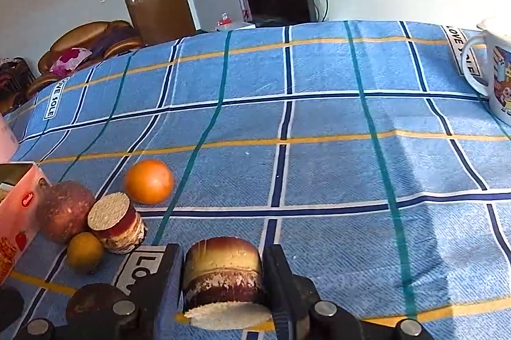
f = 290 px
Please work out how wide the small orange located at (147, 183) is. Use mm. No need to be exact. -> 38 mm
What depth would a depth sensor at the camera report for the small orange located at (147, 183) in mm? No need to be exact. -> 208 mm
